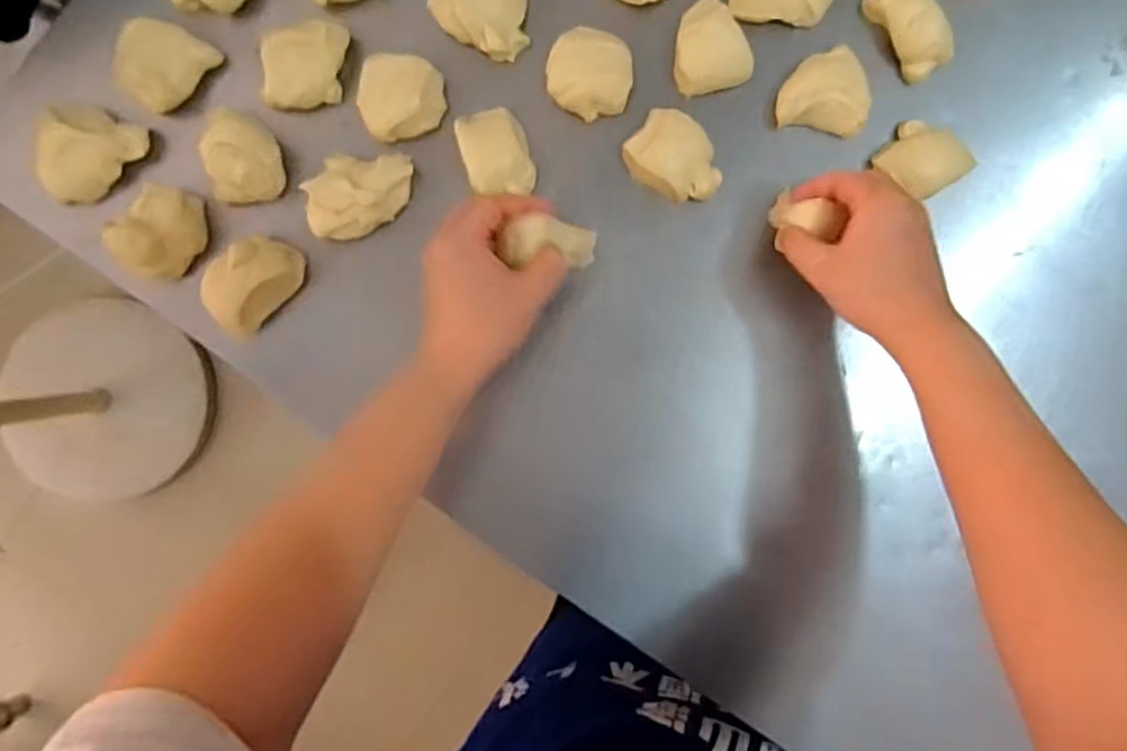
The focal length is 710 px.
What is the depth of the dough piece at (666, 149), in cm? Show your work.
Opposite edges: (621, 155), (714, 155)
Actual size: about 6.9 cm
Size in the image = 714 - 621 = 93 px
Depth = focal length * actual size / size in the image = 710 * 6.9 / 93 = 52.7 cm
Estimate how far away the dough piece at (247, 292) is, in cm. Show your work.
Opposite edges: (212, 319), (290, 244)
Actual size: about 7.8 cm
Size in the image = sqrt((290 - 212)^2 + (319 - 244)^2) = 108 px
Depth = focal length * actual size / size in the image = 710 * 7.8 / 108 = 51.3 cm
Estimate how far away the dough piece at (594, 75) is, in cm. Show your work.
Opposite edges: (589, 28), (589, 123)
Actual size: about 7.1 cm
Size in the image = 123 - 28 = 95 px
Depth = focal length * actual size / size in the image = 710 * 7.1 / 95 = 53.1 cm
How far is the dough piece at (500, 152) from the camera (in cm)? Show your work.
Opposite edges: (481, 111), (508, 194)
Actual size: about 6.4 cm
Size in the image = sqrt((508 - 481)^2 + (194 - 111)^2) = 87 px
Depth = focal length * actual size / size in the image = 710 * 6.4 / 87 = 52.2 cm
